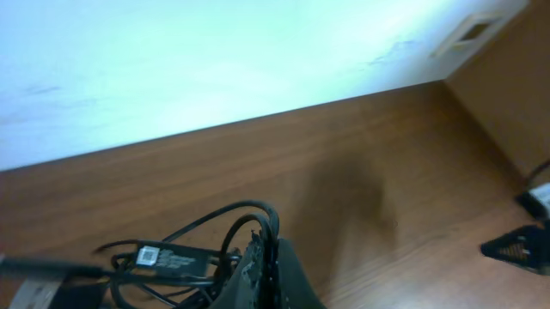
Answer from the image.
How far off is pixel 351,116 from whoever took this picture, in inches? 30.0 inches
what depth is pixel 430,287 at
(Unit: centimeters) 58.1 centimeters
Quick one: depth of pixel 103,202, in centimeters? 47.1 centimeters
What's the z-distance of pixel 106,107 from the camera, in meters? 0.436 meters
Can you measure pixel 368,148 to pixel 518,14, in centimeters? 58.1 centimeters
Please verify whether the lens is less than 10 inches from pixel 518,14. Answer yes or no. no
